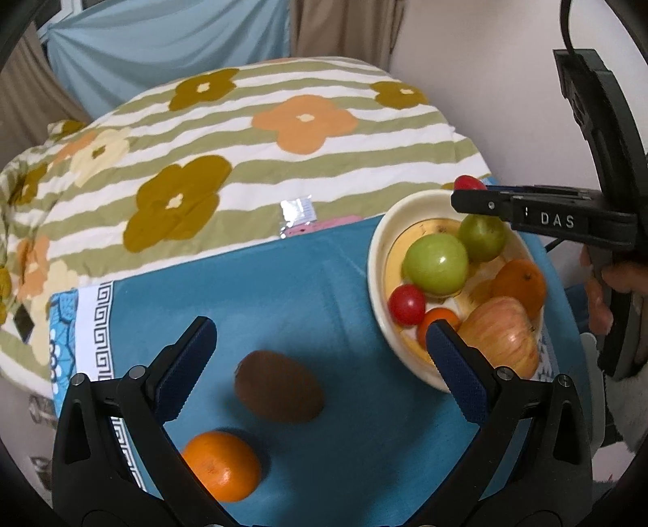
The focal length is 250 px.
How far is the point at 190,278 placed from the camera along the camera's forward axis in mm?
213

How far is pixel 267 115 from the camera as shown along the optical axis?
62.8 cm

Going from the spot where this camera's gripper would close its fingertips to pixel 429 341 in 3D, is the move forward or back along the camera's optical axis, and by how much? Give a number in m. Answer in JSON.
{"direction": "back", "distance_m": 0.027}

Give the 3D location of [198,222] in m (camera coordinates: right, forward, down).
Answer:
(-0.241, 0.444, -0.050)

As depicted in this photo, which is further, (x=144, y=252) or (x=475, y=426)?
(x=144, y=252)

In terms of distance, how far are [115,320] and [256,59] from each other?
138.4 centimetres

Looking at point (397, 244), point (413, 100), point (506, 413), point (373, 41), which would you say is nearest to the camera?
point (506, 413)

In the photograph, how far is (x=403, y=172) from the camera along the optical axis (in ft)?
1.79

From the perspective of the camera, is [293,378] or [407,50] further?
[407,50]

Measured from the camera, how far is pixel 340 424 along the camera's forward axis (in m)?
0.16

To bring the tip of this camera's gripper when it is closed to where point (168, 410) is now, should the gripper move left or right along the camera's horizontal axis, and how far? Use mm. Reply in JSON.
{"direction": "left", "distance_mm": 50}

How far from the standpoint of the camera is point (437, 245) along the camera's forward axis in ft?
0.59

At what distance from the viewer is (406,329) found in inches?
7.59

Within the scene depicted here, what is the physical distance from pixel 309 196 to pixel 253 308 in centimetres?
34.7

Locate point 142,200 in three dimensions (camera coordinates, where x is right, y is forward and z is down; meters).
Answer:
(-0.433, 0.479, -0.114)

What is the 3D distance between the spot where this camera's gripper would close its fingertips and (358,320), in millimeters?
83

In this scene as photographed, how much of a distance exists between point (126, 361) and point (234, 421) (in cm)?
11.9

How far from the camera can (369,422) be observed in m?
0.16

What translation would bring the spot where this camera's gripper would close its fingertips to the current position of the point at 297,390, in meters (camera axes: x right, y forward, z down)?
(-0.016, 0.015, 0.059)

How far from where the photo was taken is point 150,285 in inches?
8.06

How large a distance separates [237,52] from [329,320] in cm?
138.4

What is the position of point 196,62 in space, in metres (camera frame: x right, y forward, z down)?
(-0.640, 0.885, -0.947)

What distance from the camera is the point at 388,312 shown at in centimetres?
18.3

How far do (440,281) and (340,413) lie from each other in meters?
0.13

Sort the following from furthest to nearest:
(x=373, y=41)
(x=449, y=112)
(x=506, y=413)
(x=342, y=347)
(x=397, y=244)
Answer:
(x=373, y=41), (x=449, y=112), (x=397, y=244), (x=342, y=347), (x=506, y=413)

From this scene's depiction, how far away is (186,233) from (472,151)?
2.450 feet

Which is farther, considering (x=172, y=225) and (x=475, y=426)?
(x=172, y=225)
